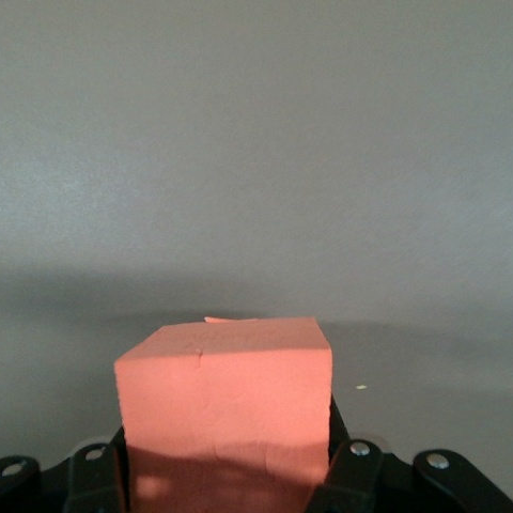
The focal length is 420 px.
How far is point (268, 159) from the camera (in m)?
0.249
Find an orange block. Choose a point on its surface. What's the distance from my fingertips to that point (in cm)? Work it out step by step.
Where the fingertips would meet: pixel (238, 408), depth ~ 16.4 cm
Orange block: pixel (226, 400), depth ~ 11.8 cm
Forward = object depth - fingertip depth = 11.8 - 16.4 = -4.6 cm
Right of the fingertips ~ 0.0 cm
Down from the fingertips ~ -1.9 cm
Total distance = sqrt(forward**2 + right**2 + down**2) = sqrt((-4.6)**2 + 0.0**2 + (-1.9)**2) = 5.0 cm
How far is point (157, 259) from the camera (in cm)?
25.5
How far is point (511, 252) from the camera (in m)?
0.233
